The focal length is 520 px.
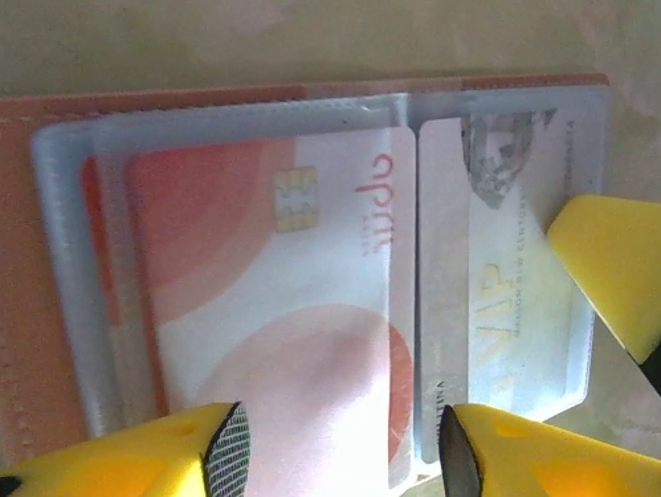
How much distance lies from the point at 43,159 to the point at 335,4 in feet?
0.20

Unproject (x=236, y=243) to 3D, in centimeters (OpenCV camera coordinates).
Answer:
(-1.6, -0.1, 9.1)

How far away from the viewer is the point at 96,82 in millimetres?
83

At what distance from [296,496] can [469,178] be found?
0.255 ft

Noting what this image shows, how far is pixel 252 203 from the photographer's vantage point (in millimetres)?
92

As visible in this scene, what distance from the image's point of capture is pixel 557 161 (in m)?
0.13

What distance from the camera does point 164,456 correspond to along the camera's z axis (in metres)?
0.07

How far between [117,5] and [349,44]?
44 mm

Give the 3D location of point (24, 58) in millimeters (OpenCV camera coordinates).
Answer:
(-46, -28, 77)

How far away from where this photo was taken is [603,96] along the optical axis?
148 mm

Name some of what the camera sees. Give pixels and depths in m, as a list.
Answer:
- credit cards [274, 316]: 0.097 m

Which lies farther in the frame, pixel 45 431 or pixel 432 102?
pixel 432 102

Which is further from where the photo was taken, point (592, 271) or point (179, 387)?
point (592, 271)

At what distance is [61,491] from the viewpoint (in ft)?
0.21

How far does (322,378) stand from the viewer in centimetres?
10.5

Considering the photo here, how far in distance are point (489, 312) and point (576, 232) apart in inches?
1.13

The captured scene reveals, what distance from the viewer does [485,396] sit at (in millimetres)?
136

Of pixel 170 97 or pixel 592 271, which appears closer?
pixel 170 97
